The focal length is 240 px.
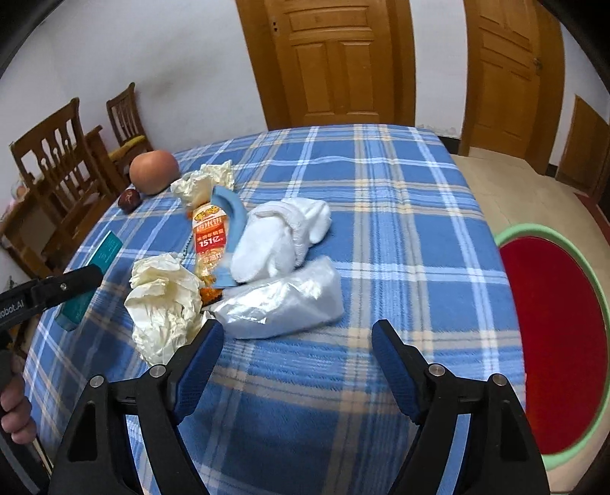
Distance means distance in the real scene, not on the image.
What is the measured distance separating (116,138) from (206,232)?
7.068 ft

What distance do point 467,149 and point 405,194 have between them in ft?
5.390

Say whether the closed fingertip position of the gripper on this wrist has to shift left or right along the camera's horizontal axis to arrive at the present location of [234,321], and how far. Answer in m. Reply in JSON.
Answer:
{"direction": "left", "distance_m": 0.035}

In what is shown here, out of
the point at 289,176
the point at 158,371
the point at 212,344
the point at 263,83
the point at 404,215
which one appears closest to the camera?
the point at 158,371

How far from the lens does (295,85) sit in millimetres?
1318

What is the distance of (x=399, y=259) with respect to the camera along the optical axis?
153mm

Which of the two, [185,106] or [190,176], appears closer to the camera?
[190,176]

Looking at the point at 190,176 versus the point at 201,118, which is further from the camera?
the point at 201,118

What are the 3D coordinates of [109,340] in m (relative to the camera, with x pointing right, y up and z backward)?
(-0.168, -0.070, -0.148)

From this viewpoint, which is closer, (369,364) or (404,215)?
(369,364)

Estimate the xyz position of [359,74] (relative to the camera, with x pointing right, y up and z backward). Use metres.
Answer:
(0.398, 1.240, -1.169)

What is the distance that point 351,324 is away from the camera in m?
0.132

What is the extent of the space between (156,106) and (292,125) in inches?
43.09

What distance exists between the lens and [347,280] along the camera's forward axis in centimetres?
15.2

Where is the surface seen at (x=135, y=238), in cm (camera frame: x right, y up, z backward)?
(-19.6, 2.6, -23.2)

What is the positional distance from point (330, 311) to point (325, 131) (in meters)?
0.291

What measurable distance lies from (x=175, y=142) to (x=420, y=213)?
1963 millimetres

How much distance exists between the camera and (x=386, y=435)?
0.289ft

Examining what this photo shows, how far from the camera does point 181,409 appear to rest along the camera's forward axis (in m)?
0.060

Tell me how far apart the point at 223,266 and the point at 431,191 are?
0.633 ft

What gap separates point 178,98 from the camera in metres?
1.219

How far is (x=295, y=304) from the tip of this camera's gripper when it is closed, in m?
0.023

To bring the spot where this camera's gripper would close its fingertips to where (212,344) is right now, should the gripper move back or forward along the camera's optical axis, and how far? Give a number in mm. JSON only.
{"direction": "back", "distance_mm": 32}

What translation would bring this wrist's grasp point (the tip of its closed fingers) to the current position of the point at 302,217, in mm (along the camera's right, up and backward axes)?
(1, 64, -19)

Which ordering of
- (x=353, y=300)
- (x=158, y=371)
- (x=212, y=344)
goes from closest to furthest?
(x=158, y=371) → (x=212, y=344) → (x=353, y=300)

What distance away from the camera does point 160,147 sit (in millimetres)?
1559

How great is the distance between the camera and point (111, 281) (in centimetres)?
19.5
